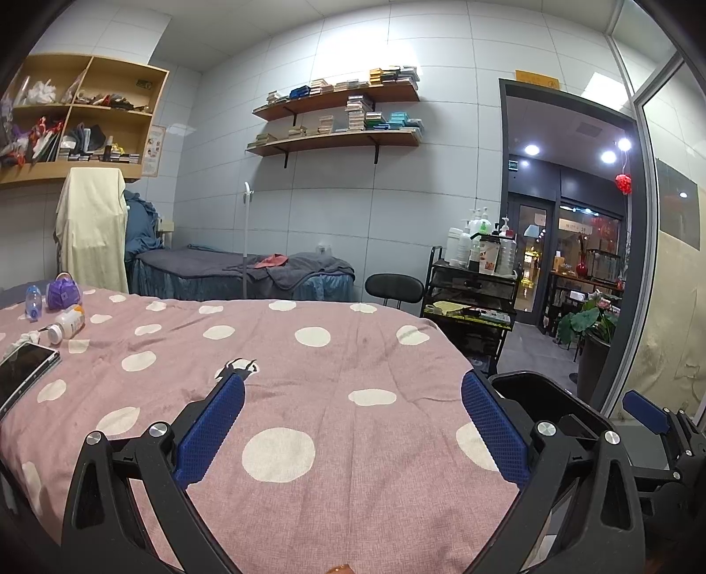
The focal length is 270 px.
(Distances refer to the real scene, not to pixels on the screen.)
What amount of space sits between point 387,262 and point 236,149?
5.424ft

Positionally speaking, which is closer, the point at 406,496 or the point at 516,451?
the point at 516,451

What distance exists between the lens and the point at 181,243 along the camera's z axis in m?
2.441

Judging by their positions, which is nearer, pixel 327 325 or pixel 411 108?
pixel 327 325

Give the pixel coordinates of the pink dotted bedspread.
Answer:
[309, 379]

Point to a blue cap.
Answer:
(33, 314)

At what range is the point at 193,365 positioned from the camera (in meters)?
0.363

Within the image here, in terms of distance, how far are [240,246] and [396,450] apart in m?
2.121

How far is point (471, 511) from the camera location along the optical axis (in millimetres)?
143

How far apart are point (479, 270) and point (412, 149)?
2.910 ft

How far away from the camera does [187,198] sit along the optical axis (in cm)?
232.5

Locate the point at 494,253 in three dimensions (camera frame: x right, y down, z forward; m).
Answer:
(0.504, -0.153, 0.874)

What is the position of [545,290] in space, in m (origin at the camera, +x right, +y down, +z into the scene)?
(3.117, -0.094, 3.644)

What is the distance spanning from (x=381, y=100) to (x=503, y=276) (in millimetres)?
1288

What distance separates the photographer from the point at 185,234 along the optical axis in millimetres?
2388

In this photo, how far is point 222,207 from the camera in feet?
6.843

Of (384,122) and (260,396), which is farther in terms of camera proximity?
(384,122)

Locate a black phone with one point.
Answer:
[22, 375]

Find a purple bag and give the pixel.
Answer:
(65, 291)

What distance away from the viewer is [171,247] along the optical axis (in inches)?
99.86

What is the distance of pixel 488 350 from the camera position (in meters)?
0.949

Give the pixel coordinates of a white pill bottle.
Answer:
(68, 325)
